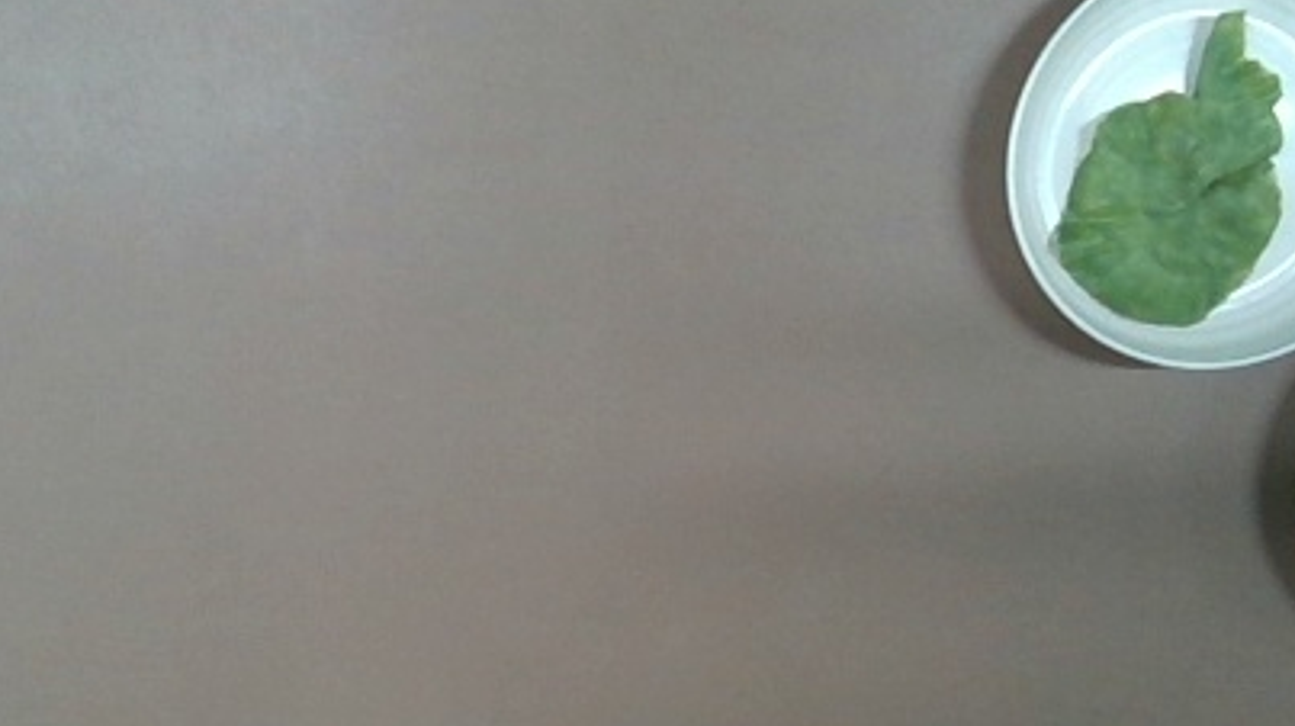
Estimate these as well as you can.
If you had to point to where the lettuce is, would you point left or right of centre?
Right
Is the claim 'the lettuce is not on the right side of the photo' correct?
No
